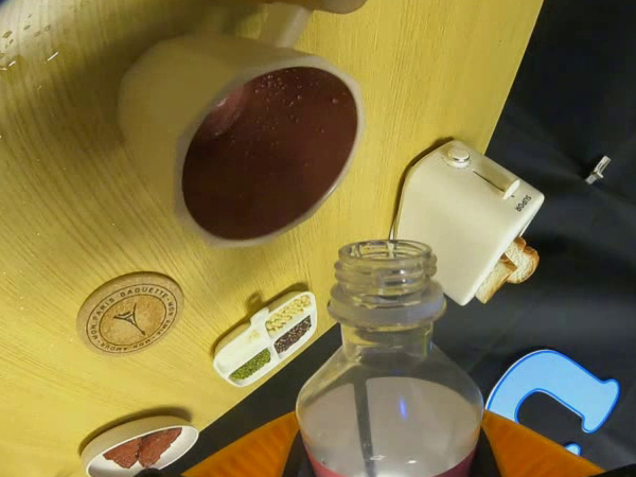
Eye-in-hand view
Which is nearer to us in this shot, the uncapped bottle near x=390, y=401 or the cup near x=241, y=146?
uncapped bottle
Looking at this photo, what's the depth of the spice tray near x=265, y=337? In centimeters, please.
37.0
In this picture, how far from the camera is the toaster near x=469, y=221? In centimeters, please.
36.6
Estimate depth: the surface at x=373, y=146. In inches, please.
13.3
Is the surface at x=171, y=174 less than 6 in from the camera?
yes
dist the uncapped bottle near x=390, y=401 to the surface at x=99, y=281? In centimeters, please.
20.5
